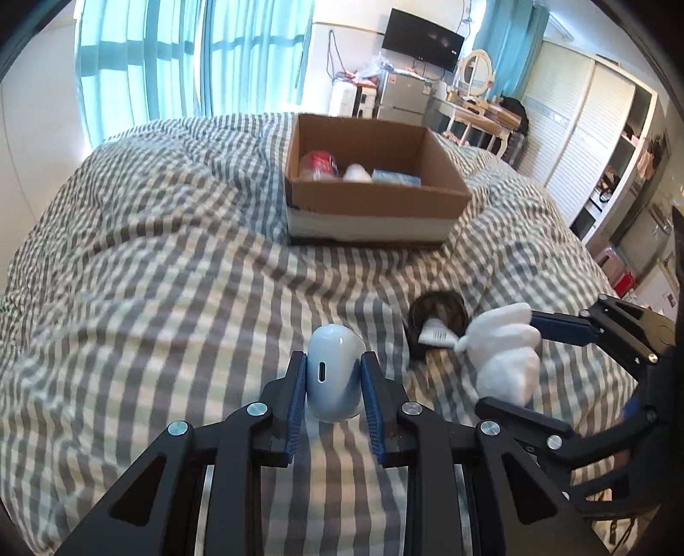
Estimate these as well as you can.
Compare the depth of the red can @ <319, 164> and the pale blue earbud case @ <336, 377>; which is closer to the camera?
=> The pale blue earbud case.
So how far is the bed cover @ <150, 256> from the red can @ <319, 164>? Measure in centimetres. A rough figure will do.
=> 26 centimetres.
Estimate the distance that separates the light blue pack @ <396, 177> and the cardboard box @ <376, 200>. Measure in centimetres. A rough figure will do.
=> 11 centimetres.
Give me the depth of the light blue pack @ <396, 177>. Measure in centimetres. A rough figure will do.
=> 35 centimetres.
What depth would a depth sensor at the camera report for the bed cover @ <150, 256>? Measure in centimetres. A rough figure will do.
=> 17 centimetres.
